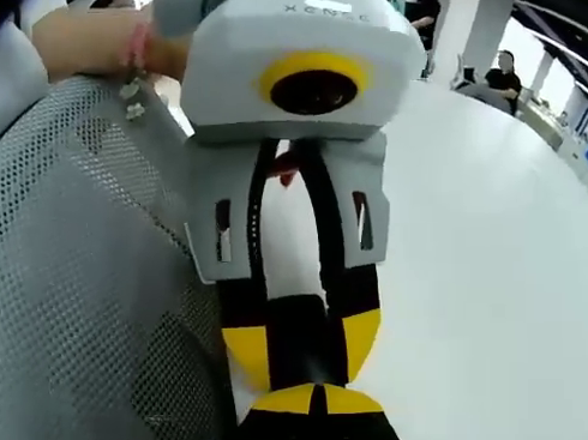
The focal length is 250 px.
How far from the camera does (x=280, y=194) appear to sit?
0.757ft

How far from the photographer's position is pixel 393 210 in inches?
8.89

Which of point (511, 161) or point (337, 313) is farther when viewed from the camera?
point (511, 161)

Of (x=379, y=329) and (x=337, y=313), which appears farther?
(x=379, y=329)

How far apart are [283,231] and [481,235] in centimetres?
20.5

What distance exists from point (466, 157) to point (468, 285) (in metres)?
0.252

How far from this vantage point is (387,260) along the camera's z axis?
0.187 metres

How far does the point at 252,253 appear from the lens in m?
0.112

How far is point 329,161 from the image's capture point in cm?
11.1

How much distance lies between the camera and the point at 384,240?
0.389 ft

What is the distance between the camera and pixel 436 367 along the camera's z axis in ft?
0.422

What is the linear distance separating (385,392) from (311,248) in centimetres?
11.6

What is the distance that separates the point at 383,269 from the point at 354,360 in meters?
0.083

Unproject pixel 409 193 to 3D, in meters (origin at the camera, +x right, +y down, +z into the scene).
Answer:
(0.120, -0.031, 0.246)

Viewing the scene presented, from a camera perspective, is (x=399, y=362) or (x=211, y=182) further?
(x=399, y=362)

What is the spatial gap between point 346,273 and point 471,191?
0.845 feet

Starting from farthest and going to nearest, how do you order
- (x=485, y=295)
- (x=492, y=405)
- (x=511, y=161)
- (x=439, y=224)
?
(x=511, y=161) → (x=439, y=224) → (x=485, y=295) → (x=492, y=405)

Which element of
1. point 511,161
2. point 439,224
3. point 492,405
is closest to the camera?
point 492,405

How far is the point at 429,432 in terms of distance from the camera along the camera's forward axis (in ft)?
0.322

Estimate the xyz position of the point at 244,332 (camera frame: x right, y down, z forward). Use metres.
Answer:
(-0.024, 0.052, 0.108)

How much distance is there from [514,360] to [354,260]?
17.6cm

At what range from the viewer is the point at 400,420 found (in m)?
0.107

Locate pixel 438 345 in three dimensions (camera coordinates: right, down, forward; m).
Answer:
(0.101, 0.085, 0.140)
